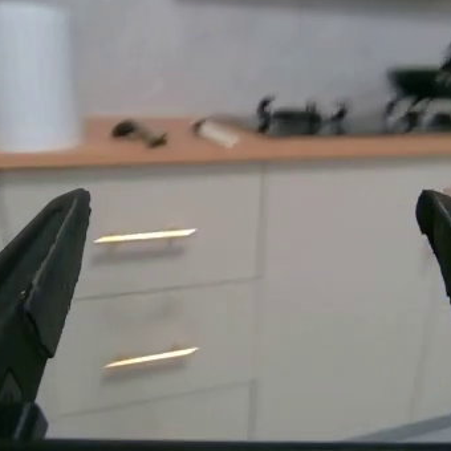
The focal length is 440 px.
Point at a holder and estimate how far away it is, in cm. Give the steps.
Position in the image: (25, 76)
Edges: (15, 2), (32, 152)
Apparent size = sqrt((32 - 15)^2 + (152 - 2)^2) = 151 px
True size: about 19.0 cm
Depth = focal length * true size / apparent size = 440 * 19.0 / 151 = 55.4 cm
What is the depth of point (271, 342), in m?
0.830
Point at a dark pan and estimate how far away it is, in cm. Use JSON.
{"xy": [450, 76], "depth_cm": 85.1}
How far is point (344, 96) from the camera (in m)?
1.336
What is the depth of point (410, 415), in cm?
102.9
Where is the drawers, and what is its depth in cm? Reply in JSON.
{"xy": [139, 236], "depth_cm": 66.5}
